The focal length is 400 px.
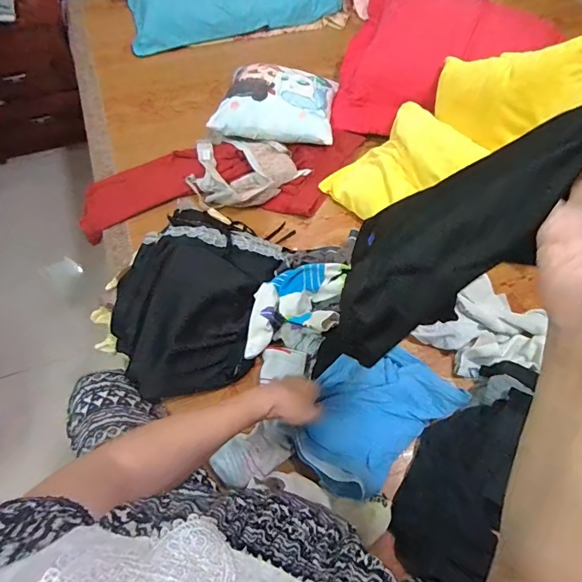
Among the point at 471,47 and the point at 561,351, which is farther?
the point at 471,47

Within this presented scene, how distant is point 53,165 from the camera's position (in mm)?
1562

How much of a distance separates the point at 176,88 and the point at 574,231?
1.197 metres

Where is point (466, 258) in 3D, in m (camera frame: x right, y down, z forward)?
(0.147, -0.027, 0.341)

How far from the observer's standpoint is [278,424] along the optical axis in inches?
26.67

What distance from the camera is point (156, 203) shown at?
3.057ft

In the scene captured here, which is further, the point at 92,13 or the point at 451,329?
the point at 92,13

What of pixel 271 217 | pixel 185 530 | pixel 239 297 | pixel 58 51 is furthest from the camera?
pixel 58 51

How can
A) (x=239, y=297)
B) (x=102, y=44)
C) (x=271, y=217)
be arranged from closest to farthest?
(x=239, y=297), (x=271, y=217), (x=102, y=44)

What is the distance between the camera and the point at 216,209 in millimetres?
932

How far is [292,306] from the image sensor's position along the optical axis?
29.94 inches

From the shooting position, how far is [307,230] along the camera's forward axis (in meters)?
0.926

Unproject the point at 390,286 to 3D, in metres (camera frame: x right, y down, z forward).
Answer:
(0.093, -0.004, 0.378)

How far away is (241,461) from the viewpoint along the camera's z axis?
0.651m

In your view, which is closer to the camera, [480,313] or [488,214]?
[488,214]

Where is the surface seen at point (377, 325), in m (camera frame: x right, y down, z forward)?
(0.089, 0.036, 0.416)

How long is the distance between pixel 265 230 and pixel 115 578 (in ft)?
2.432

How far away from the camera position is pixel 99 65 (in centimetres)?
118.6

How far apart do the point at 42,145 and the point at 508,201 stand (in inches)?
69.57

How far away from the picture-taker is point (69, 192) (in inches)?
62.67

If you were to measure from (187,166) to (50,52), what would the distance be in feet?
2.895

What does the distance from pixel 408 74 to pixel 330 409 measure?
33.09 inches

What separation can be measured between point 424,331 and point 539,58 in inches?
20.15
